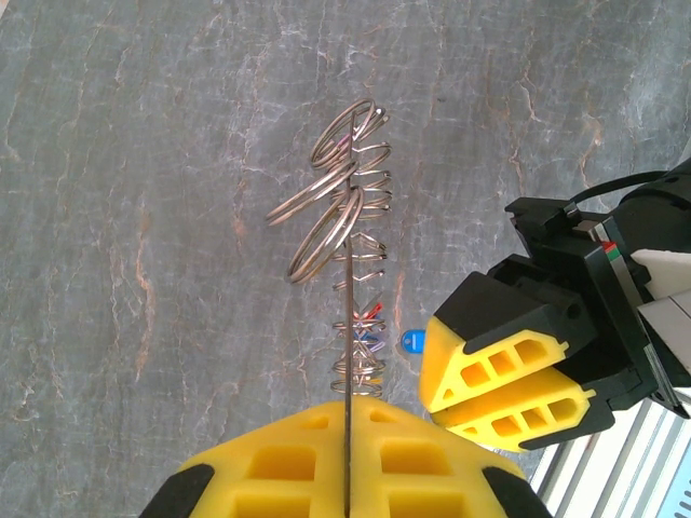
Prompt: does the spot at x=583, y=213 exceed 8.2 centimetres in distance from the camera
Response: yes

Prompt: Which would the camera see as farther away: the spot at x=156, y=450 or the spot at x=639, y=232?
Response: the spot at x=156, y=450

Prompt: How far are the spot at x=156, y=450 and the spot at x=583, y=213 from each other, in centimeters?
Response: 43.3 centimetres

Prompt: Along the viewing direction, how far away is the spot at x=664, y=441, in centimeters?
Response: 38.9 centimetres

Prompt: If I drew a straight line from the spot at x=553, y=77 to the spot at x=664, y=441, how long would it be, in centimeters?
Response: 36.1 centimetres

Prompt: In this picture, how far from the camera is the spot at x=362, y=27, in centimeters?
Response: 43.1 centimetres

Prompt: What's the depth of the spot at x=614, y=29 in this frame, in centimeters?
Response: 41.2 centimetres

